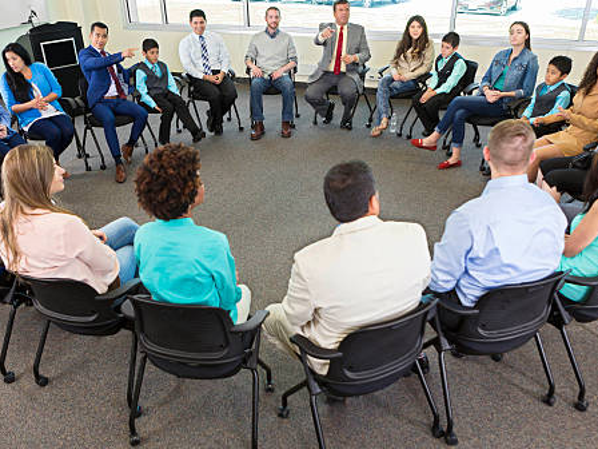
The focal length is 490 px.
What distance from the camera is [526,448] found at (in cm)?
217

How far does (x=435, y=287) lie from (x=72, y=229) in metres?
1.61

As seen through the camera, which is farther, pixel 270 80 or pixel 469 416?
pixel 270 80

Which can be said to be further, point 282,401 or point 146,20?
point 146,20

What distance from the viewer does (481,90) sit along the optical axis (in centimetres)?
502

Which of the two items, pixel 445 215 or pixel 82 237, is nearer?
pixel 82 237

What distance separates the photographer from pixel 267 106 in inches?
270

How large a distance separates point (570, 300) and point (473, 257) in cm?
67

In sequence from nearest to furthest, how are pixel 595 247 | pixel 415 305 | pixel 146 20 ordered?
pixel 415 305 < pixel 595 247 < pixel 146 20

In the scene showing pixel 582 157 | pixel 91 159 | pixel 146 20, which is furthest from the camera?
pixel 146 20

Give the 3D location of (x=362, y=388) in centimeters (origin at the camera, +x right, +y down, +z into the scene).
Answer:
(25, 64, 193)

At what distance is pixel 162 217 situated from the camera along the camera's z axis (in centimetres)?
194

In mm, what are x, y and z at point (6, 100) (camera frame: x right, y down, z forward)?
(-2666, -1122, 4426)

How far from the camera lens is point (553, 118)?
4215 mm

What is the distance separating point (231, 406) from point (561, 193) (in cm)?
276

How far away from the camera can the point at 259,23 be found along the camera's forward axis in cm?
756

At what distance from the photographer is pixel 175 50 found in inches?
310

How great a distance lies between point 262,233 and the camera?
385cm

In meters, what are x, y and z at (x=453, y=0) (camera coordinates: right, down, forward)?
(1.97, -2.87, 6.53)

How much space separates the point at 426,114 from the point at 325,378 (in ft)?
13.6

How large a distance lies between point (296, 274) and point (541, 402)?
1.48m

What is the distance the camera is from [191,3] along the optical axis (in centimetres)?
782

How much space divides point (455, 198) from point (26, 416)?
11.7ft
